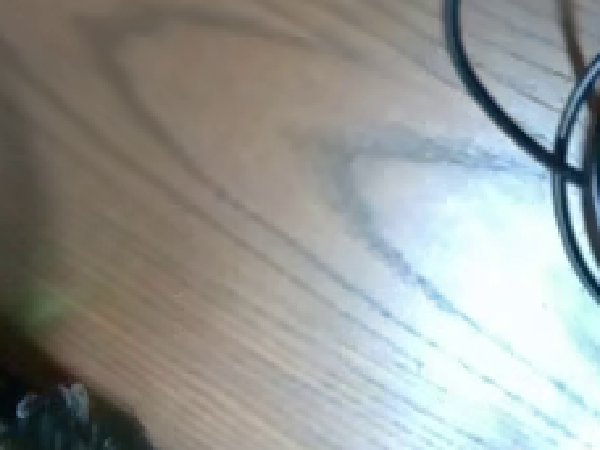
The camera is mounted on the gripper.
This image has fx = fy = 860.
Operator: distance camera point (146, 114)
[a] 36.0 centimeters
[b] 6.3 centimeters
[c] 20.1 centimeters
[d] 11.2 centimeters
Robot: a
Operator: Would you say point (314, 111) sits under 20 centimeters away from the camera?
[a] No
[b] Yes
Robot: a
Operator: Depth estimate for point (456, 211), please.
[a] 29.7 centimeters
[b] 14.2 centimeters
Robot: a
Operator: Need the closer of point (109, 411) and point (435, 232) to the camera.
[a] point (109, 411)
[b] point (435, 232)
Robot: b
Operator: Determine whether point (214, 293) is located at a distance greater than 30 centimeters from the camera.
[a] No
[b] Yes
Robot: b
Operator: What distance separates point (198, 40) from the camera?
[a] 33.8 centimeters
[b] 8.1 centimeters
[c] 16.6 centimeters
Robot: a
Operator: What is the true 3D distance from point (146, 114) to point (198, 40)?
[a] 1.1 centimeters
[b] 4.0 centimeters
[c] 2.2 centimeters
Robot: b
